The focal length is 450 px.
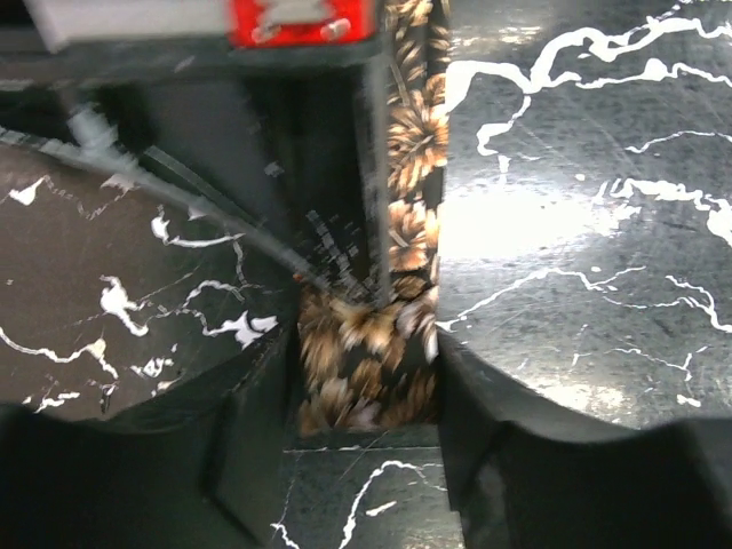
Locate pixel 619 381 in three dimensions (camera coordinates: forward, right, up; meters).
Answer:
(0.155, 0.088, -0.036)

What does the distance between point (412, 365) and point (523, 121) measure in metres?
0.090

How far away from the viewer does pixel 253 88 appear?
0.083 meters

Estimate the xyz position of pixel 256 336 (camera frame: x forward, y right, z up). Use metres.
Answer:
(0.153, -0.038, -0.020)

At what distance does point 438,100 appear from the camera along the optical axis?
0.138 m

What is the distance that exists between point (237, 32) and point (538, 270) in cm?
12.2

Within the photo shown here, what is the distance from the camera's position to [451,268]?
0.500 feet

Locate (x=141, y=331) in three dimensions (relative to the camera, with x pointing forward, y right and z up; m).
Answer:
(0.153, -0.078, -0.018)

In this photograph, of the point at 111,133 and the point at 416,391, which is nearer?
the point at 111,133

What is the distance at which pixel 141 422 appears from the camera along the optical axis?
65mm

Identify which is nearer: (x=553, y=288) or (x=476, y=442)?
(x=476, y=442)

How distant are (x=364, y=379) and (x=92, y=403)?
0.100 m

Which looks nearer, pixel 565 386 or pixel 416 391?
pixel 416 391

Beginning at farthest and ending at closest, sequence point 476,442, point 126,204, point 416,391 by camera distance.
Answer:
point 126,204 → point 416,391 → point 476,442

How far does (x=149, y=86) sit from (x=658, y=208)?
15.7cm

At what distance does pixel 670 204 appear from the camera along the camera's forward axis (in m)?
0.151

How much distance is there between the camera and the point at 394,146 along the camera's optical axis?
0.452ft

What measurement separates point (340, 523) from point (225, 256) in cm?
10.2

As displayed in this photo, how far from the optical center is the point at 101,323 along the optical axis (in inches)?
6.03

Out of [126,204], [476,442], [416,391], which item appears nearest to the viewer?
[476,442]

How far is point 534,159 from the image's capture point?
15.0 centimetres

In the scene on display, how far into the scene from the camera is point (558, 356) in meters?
0.154

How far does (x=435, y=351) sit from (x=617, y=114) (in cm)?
10.2
